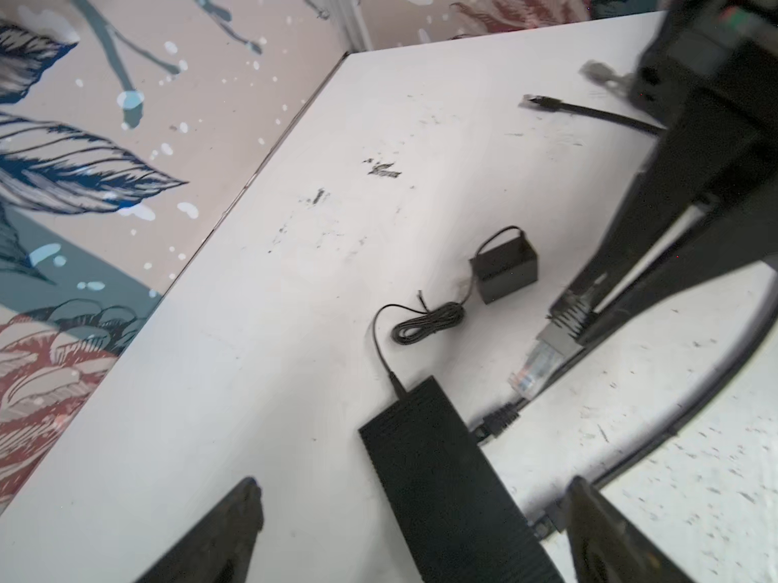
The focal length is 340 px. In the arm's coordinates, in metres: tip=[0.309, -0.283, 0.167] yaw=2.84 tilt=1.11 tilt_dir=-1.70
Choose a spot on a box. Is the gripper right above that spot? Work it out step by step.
Box: at (450, 490)
Spot straight below the gripper: (477, 526)
Offset right in the picture ≈ -0.014 m
Offset up in the picture ≈ 0.019 m
Picture right, in the arm's axes = (cos(yaw), sin(yaw)) = (cos(2.84), sin(2.84)) = (-0.955, 0.297)
Picture up, in the arm's axes = (-sin(yaw), cos(yaw)) = (-0.297, -0.955)
Move = offset right * picture right + offset up * picture up = -0.014 * (-0.955, 0.297) + 0.019 * (-0.297, -0.955) = (0.008, -0.022) m
Target = tip + move = (0.309, -0.283) + (0.008, -0.022) = (0.317, -0.305) m
Length of the move = sqrt(0.008^2 + (-0.022)^2) = 0.023 m
Lined up (within 0.02 m)? 0.023 >= 0.02, so no
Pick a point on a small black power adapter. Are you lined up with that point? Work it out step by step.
Small black power adapter: at (503, 268)
Spot straight below the gripper: (477, 526)
Offset right in the picture ≈ 0.041 m
Offset up in the picture ≈ 0.157 m
Picture right, in the arm's axes = (cos(yaw), sin(yaw)) = (cos(2.84), sin(2.84)) = (-0.955, 0.297)
Picture up, in the arm's axes = (-sin(yaw), cos(yaw)) = (-0.297, -0.955)
Move = offset right * picture right + offset up * picture up = 0.041 * (-0.955, 0.297) + 0.157 * (-0.297, -0.955) = (-0.086, -0.138) m
Target = tip + move = (0.309, -0.283) + (-0.086, -0.138) = (0.223, -0.421) m
Length of the move = sqrt((-0.086)^2 + (-0.138)^2) = 0.163 m
Lined up (within 0.02 m)? 0.163 >= 0.02, so no
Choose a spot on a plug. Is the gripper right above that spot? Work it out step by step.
Plug: at (535, 364)
Spot straight below the gripper: (477, 526)
Offset right in the picture ≈ 0.043 m
Offset up in the picture ≈ 0.045 m
Picture right, in the arm's axes = (cos(yaw), sin(yaw)) = (cos(2.84), sin(2.84)) = (-0.955, 0.297)
Picture up, in the arm's axes = (-sin(yaw), cos(yaw)) = (-0.297, -0.955)
Move = offset right * picture right + offset up * picture up = 0.043 * (-0.955, 0.297) + 0.045 * (-0.297, -0.955) = (-0.054, -0.030) m
Target = tip + move = (0.309, -0.283) + (-0.054, -0.030) = (0.255, -0.313) m
Length of the move = sqrt((-0.054)^2 + (-0.030)^2) = 0.062 m
Lined up (within 0.02 m)? 0.062 >= 0.02, so no
